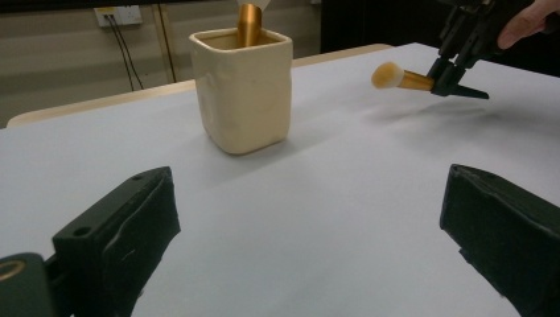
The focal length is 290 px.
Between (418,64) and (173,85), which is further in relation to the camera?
(418,64)

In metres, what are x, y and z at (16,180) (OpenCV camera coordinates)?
(-0.249, 0.020, 0.268)

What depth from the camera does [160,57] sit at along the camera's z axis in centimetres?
139.1

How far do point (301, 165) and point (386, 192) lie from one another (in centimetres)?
8.3

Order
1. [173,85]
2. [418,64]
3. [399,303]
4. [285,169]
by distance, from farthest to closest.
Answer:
[418,64] → [173,85] → [285,169] → [399,303]

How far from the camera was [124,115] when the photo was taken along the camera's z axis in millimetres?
376

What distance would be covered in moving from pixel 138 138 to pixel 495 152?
0.401 metres

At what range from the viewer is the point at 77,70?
1.208m

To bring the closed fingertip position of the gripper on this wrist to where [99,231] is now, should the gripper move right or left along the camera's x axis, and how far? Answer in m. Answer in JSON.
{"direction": "left", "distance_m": 0.047}

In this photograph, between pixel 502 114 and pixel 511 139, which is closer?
pixel 511 139

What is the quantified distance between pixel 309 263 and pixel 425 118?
10.86 inches

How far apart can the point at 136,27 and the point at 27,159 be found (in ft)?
3.941

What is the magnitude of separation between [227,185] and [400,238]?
15.1 centimetres

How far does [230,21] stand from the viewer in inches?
59.96

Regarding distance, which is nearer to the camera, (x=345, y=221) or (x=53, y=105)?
(x=345, y=221)

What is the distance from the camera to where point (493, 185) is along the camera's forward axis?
0.069m

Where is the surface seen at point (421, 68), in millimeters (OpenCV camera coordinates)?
(266, -171, 538)

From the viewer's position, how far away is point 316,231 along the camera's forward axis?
8.67 inches

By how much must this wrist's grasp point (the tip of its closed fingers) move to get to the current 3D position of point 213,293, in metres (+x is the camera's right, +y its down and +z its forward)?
(-0.052, 0.077, 0.065)

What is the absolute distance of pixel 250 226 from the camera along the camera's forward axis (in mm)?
224

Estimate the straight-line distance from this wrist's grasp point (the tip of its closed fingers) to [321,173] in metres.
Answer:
0.167

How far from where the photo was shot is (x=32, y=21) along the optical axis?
1.063m

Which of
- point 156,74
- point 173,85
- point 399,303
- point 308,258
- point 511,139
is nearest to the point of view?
point 399,303

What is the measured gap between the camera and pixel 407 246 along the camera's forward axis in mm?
209

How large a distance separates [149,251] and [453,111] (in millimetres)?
427

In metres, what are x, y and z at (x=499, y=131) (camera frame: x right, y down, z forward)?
(0.269, -0.033, 0.348)

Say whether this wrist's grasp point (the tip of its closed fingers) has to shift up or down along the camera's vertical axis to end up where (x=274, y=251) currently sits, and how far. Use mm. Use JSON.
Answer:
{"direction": "down", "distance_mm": 59}
